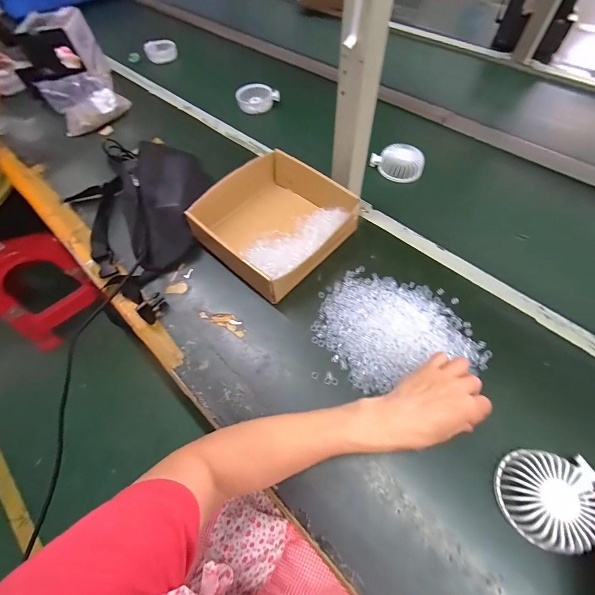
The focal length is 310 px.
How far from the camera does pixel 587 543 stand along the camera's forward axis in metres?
0.287

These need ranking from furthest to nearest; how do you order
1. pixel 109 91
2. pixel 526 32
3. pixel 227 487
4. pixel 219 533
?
pixel 526 32 → pixel 109 91 → pixel 219 533 → pixel 227 487

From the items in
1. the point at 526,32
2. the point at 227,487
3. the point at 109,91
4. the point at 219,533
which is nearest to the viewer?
the point at 227,487

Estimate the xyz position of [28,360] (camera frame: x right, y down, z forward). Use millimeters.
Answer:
(-971, 228, 1104)

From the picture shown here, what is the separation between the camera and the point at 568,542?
287mm

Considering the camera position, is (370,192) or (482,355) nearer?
(482,355)

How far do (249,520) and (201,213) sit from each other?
0.436 metres

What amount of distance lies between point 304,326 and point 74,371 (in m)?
1.005

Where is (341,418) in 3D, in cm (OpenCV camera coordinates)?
(4.4, 12.0, 30.5)

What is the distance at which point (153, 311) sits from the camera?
463mm

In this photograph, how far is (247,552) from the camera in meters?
0.354

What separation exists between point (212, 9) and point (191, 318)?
2109 mm

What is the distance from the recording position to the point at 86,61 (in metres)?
0.748

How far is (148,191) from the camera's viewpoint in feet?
1.664

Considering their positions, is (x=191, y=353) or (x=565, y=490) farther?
(x=191, y=353)

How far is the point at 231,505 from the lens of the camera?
0.400 m

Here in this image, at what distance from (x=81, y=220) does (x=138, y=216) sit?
0.625 feet

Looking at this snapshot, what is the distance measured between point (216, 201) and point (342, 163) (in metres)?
0.217

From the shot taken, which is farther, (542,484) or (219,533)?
(219,533)

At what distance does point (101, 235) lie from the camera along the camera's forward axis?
0.547m

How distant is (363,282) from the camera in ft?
1.543

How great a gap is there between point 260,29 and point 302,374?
1.928 meters

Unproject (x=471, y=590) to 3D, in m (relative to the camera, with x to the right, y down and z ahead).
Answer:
(0.172, 0.289, 0.303)
